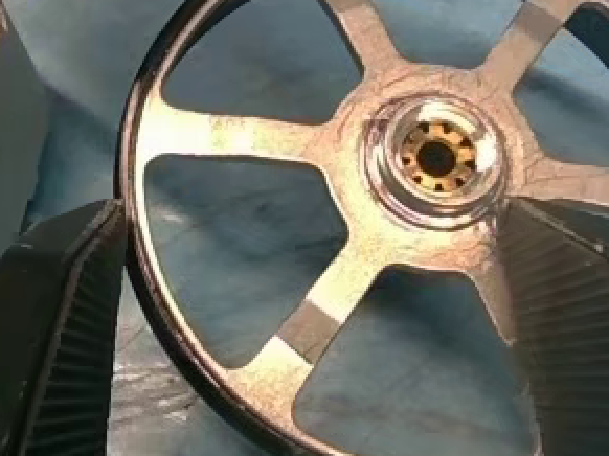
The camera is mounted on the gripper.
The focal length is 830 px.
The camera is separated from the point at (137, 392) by 129 mm.
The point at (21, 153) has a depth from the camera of 132 mm.
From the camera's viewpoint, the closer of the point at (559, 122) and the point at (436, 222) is the point at (436, 222).
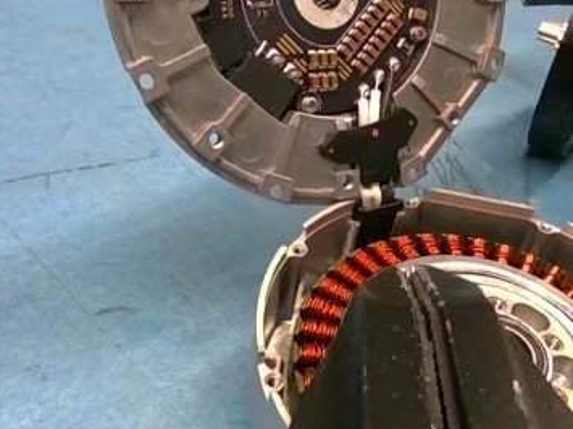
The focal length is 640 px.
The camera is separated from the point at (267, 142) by 139 mm.
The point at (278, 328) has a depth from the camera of 131 mm.
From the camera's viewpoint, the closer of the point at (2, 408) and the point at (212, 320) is the point at (2, 408).
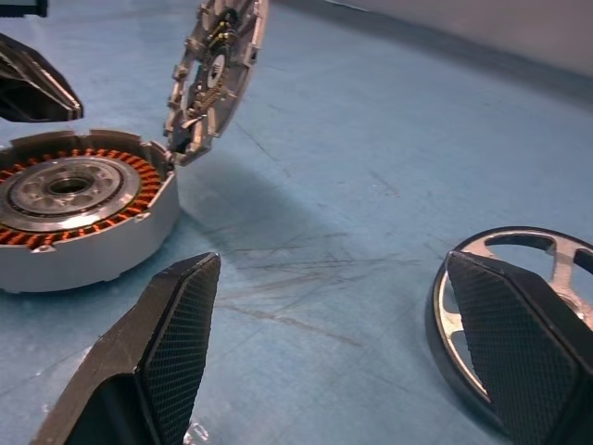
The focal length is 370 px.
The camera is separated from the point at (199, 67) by 192 mm.
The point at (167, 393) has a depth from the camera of 66 mm.
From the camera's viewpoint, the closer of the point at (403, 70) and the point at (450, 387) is the point at (450, 387).
